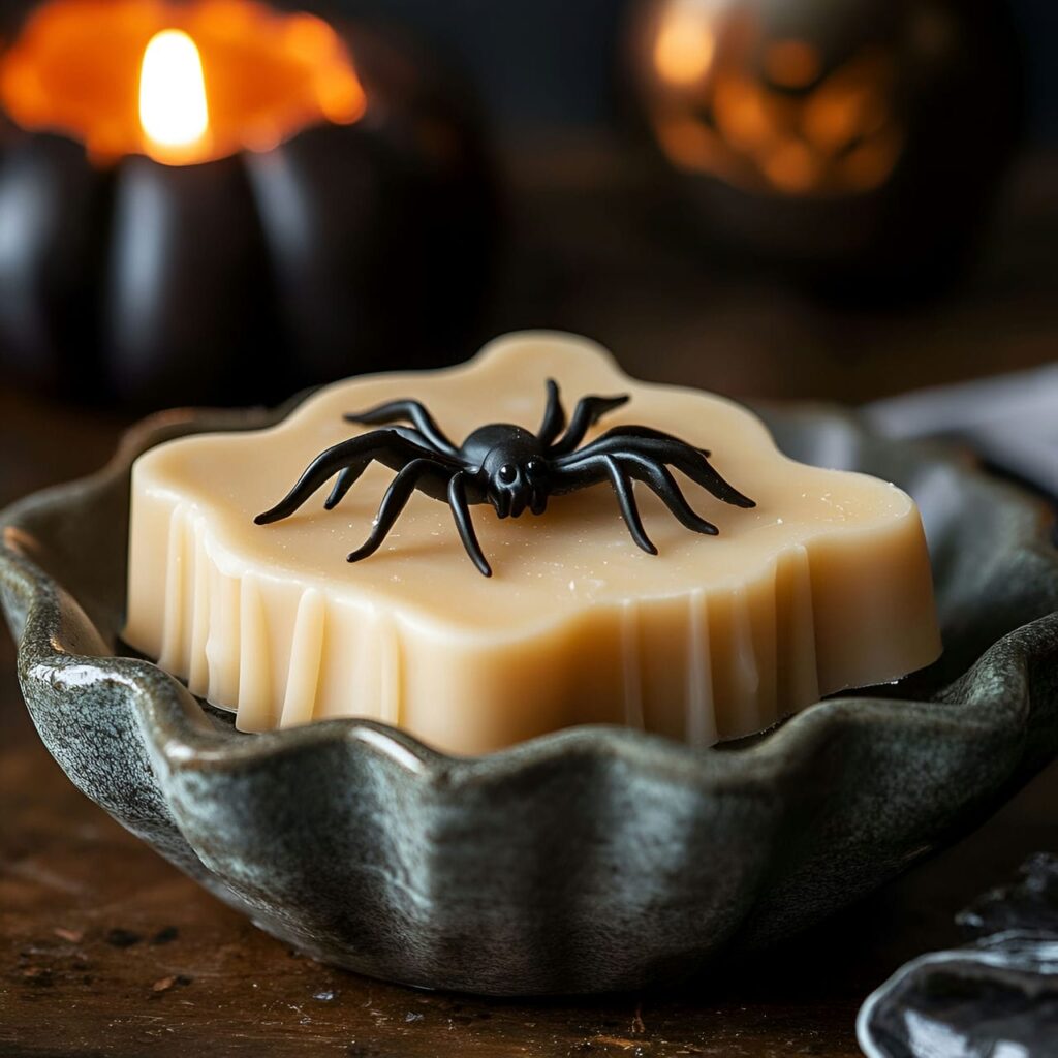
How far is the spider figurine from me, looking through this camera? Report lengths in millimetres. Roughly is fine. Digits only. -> 262
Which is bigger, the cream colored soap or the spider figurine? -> cream colored soap
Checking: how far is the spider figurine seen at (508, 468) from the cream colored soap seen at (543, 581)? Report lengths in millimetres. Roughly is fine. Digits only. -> 15
